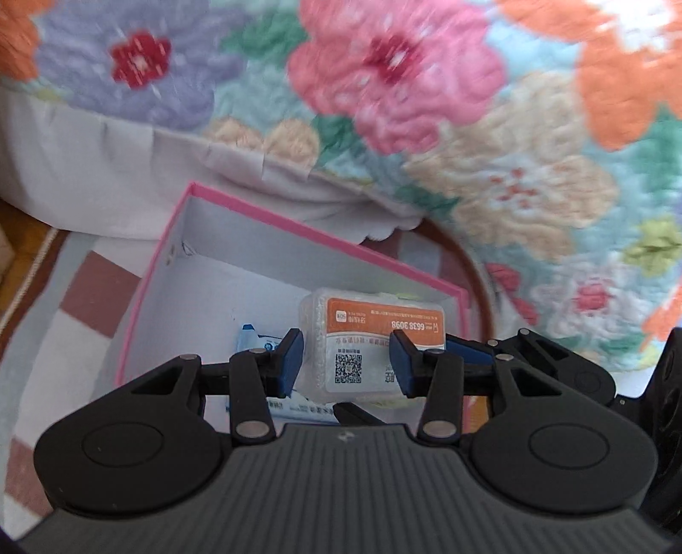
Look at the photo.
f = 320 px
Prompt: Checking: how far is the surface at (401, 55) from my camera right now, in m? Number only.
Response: 0.193

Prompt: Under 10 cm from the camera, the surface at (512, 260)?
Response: Nope.

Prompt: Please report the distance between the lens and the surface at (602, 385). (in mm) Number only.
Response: 125

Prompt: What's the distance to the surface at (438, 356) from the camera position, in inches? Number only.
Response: 3.9

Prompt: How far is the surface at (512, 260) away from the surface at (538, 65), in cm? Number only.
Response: 18.6

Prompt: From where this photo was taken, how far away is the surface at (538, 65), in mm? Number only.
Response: 139

